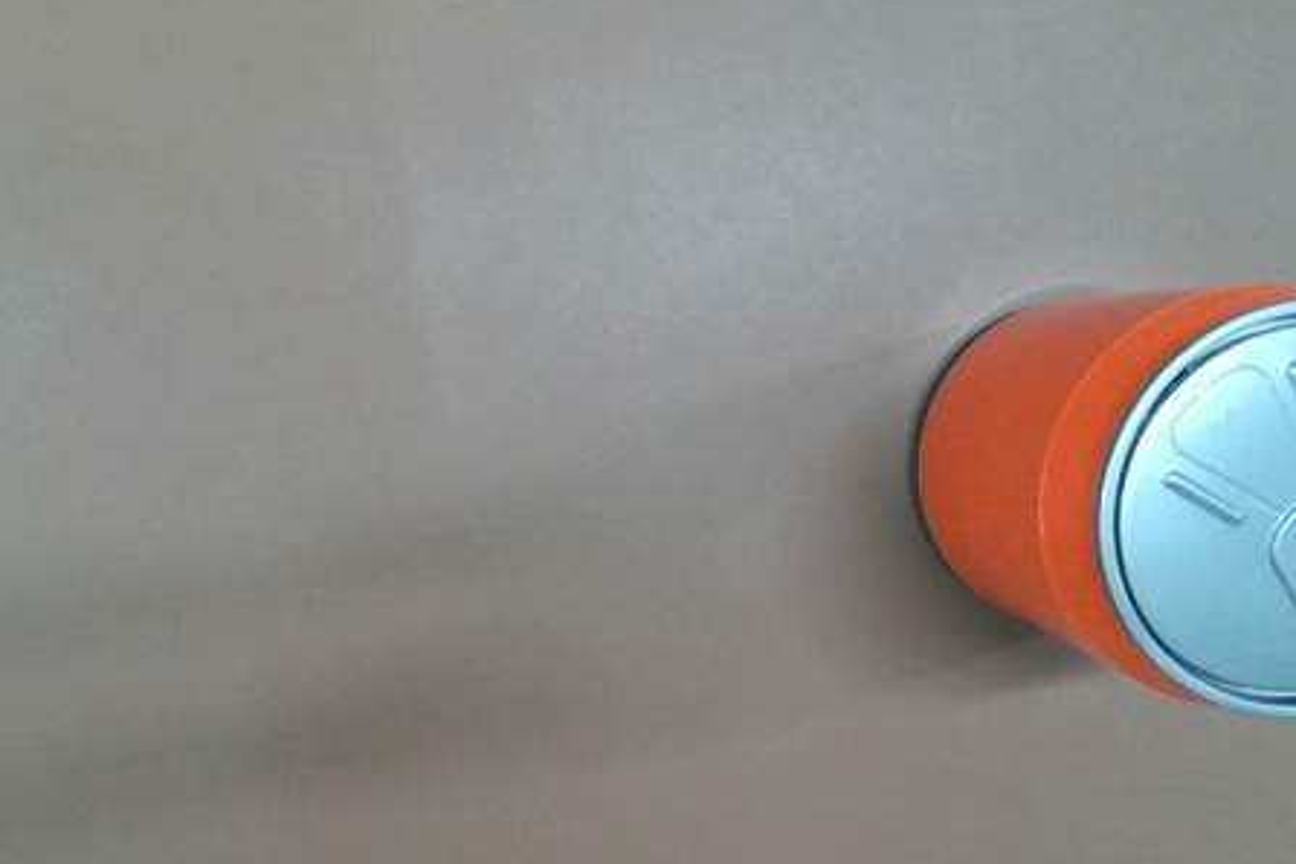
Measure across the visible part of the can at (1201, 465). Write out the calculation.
True span ≈ 16.5 cm
Opposite edges: (1201, 291), (1201, 700)
Span in pixels = 700 − 291 = 409 px
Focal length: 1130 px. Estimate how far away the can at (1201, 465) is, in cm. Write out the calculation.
Distance = focal length × true span / span in pixels = 1130 × 16.5 / 409 = 45.6 cm
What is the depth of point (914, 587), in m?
0.65
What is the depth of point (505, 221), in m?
0.61
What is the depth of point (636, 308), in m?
0.62
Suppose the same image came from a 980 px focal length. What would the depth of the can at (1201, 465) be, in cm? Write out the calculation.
Distance = focal length × true span / span in pixels = 980 × 16.5 / 409 = 39.5 cm
